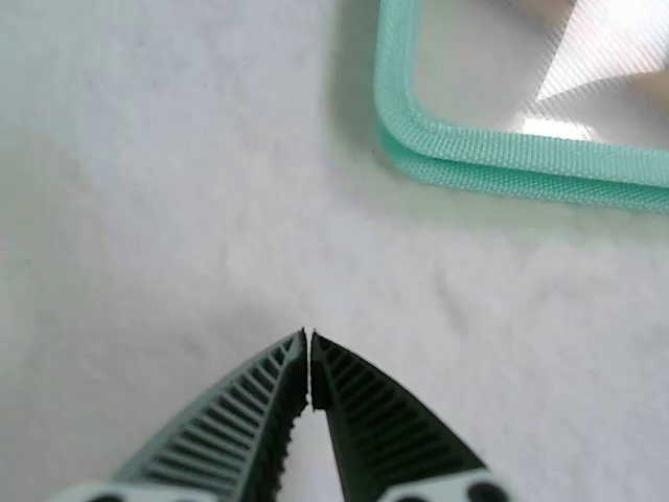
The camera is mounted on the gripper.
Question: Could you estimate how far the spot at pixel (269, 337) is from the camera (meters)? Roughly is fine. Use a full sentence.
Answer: The spot at pixel (269, 337) sits 0.17 m from the camera.

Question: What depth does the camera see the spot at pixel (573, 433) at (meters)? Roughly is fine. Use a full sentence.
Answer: The spot at pixel (573, 433) lies at roughly 0.16 m from the camera.

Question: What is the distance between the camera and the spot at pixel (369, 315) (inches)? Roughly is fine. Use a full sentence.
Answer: Along the camera's viewing axis, the spot at pixel (369, 315) is 7 in out.

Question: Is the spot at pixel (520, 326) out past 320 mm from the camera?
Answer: No

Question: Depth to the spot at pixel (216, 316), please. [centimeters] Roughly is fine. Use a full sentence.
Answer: From the lens, the spot at pixel (216, 316) is about 17 cm away.

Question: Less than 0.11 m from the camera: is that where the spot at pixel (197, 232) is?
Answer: No

